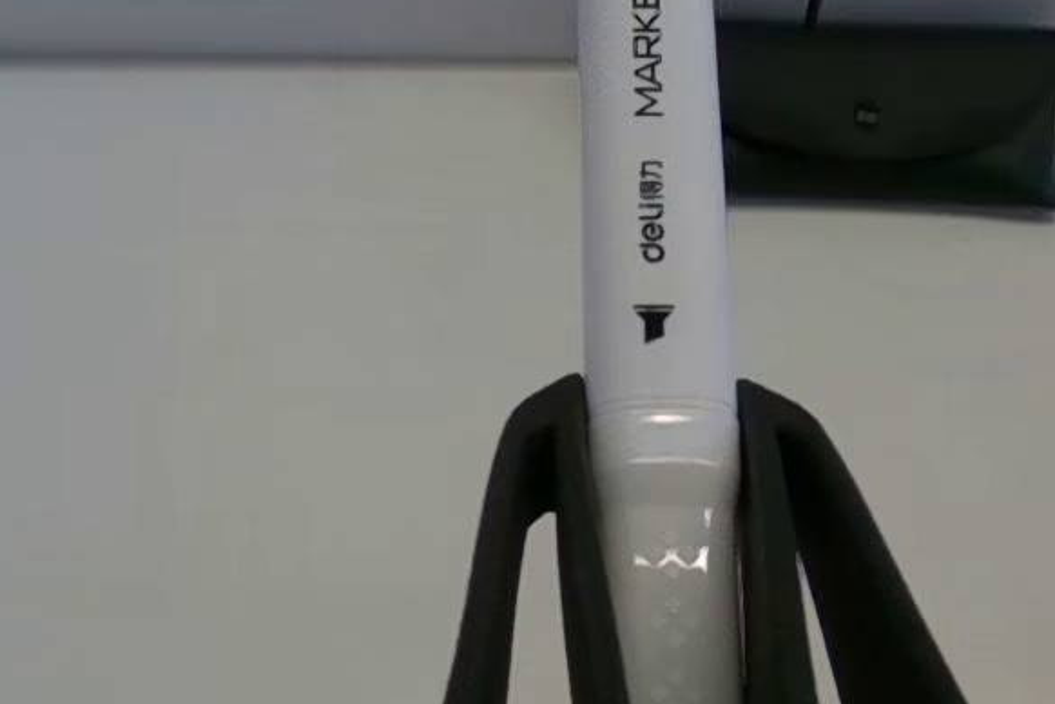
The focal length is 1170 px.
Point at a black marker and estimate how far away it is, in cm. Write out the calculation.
Position in the image: (646, 149)
Edges: (584, 305), (729, 297)
Span in the image = sqrt((729 - 584)**2 + (305 - 297)**2) = 145 px
Real span ~ 1.5 cm
Distance = focal length * real span / span in the image = 1170 * 1.5 / 145 = 12.1 cm
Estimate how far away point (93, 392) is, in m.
0.418
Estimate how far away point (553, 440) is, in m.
0.114
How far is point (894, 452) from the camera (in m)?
0.407
